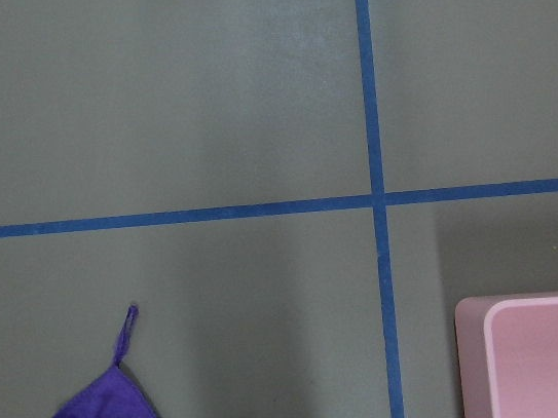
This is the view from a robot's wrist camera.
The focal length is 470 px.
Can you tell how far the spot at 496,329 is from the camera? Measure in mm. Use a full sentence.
The spot at 496,329 has a depth from the camera of 357 mm.
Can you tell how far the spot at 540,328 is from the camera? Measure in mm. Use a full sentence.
The spot at 540,328 has a depth from the camera of 353 mm.
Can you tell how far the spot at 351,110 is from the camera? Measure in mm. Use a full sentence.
The spot at 351,110 has a depth from the camera of 386 mm.
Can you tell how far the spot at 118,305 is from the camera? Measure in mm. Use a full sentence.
The spot at 118,305 has a depth from the camera of 393 mm.
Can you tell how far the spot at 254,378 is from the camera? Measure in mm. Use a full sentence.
The spot at 254,378 has a depth from the camera of 376 mm.
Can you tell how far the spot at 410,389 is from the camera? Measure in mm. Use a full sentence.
The spot at 410,389 has a depth from the camera of 362 mm.
